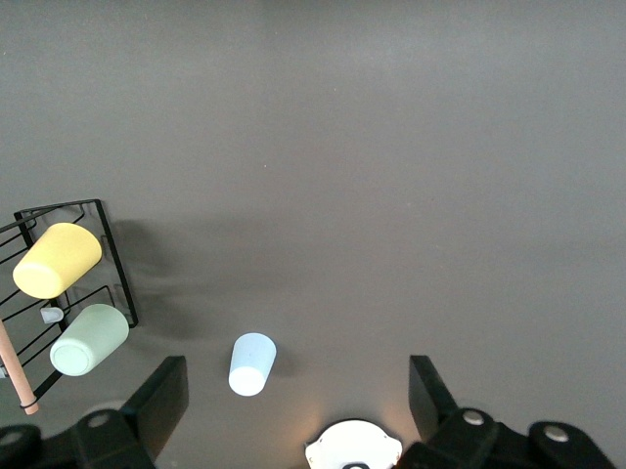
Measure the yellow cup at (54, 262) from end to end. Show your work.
Actual size ≈ 11.3 cm
Opposite edges: (25, 292), (87, 230)
Size in pixels = sqrt((87 - 25)^2 + (292 - 230)^2) = 88 px
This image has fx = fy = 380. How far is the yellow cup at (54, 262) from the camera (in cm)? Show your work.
Depth = focal length * actual size / size in pixels = 380 * 11.3 / 88 = 48.8 cm
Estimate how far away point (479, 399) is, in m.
0.715
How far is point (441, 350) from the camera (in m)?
0.679
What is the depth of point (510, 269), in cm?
62.6
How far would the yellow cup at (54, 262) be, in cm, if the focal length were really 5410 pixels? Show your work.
Depth = focal length * actual size / size in pixels = 5410 * 11.3 / 88 = 694.7 cm
